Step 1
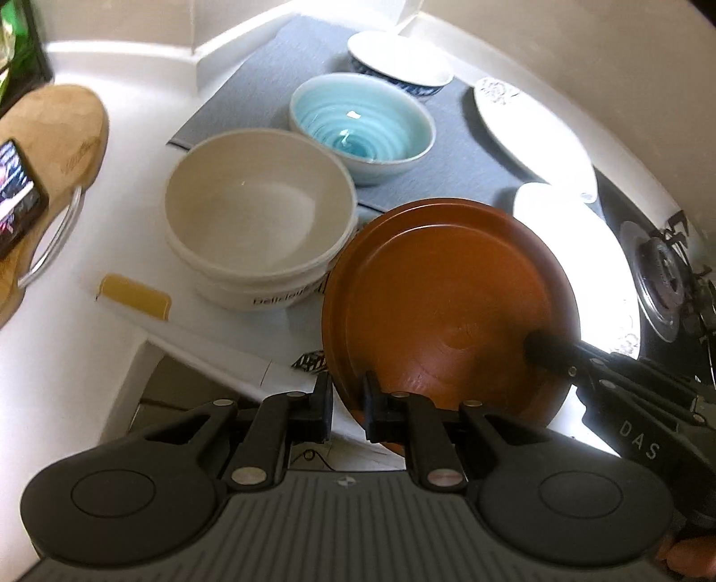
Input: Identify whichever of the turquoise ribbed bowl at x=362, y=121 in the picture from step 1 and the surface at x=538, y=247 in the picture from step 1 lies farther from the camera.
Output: turquoise ribbed bowl at x=362, y=121 in the picture from step 1
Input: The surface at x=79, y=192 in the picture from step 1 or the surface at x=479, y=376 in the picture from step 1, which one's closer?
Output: surface at x=479, y=376 in the picture from step 1
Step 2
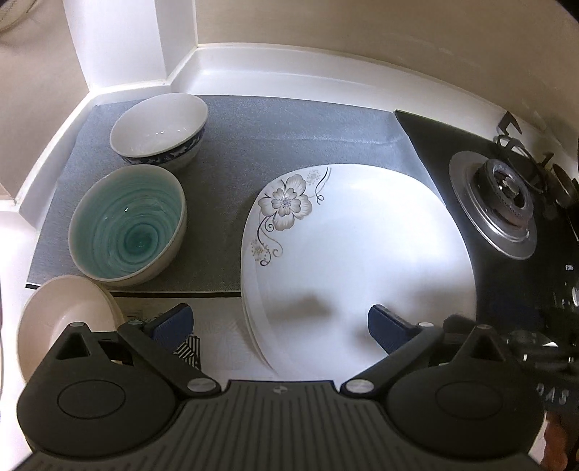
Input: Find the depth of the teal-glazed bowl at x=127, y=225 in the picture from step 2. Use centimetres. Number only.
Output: 24.7
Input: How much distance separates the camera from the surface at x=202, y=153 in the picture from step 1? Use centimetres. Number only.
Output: 18.7
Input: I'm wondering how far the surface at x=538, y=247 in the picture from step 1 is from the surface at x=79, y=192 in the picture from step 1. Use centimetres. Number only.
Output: 34.2
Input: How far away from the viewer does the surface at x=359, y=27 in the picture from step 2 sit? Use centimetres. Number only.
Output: 34.7
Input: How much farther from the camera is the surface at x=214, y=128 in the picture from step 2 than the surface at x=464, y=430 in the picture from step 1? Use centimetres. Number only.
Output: 24.2
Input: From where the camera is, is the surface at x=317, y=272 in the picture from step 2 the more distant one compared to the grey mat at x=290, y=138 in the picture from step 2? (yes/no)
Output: no
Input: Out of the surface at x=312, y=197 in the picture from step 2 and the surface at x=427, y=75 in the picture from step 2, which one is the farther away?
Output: surface at x=427, y=75 in the picture from step 2
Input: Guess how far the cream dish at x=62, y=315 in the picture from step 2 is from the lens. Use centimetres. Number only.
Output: 18.0
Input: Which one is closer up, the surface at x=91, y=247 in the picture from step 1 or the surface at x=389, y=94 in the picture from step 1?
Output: surface at x=91, y=247 in the picture from step 1
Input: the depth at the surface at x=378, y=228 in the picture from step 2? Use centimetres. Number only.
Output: 25.9
